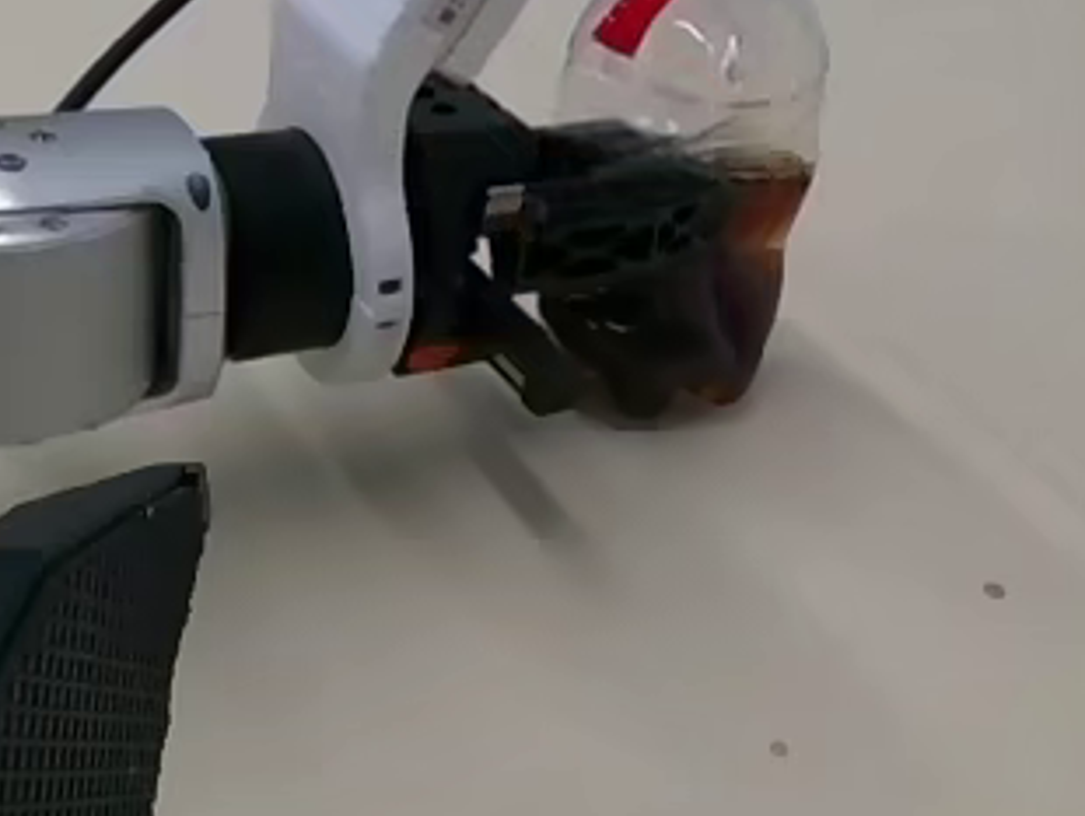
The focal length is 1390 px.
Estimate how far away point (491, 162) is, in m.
0.29
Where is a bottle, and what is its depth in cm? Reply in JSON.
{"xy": [698, 50], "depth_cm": 32.2}
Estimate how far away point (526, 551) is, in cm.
31.5
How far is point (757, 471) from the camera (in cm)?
35.2
